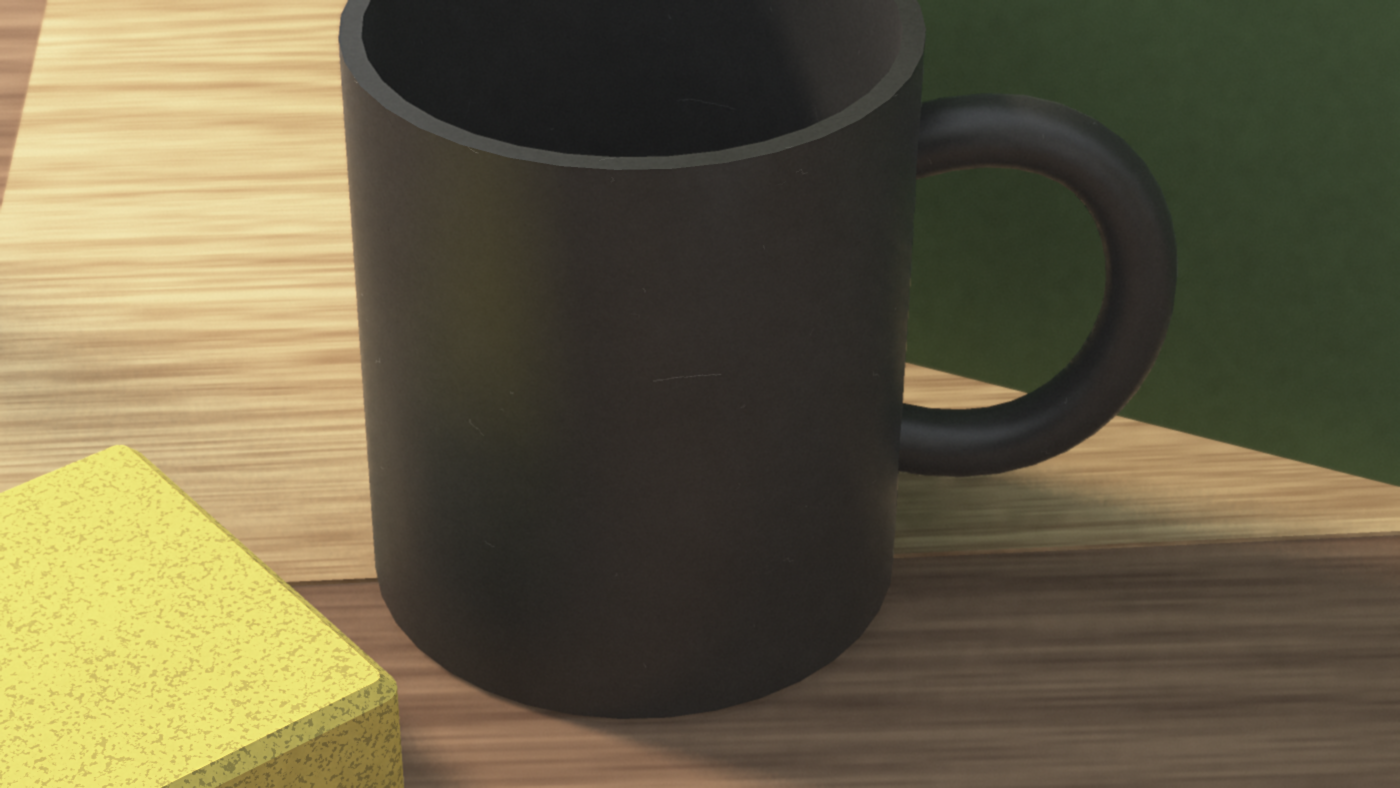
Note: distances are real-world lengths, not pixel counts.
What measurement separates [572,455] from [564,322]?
0.020 m

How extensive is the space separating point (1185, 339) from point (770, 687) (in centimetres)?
9.2

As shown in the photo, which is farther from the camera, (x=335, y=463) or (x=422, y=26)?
(x=335, y=463)

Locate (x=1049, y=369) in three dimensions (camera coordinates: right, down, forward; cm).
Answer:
(5.5, -0.4, 45.2)

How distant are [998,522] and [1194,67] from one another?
73 mm

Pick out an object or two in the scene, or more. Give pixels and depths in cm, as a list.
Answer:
- mug (679, 328): 35.5 cm

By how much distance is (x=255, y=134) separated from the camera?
0.522 metres

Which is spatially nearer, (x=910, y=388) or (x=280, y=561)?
(x=280, y=561)

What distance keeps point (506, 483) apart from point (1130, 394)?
0.297 feet

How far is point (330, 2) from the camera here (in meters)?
0.566

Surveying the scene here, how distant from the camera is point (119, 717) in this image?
34.3 cm

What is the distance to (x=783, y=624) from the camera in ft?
1.278

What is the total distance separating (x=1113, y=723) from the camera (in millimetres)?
392

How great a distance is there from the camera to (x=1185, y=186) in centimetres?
42.4

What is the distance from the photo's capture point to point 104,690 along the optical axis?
1.139 ft

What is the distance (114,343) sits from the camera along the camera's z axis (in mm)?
465

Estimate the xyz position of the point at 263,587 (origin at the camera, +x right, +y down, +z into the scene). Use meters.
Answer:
(-0.056, 0.025, 0.364)

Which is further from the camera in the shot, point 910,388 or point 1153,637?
point 910,388
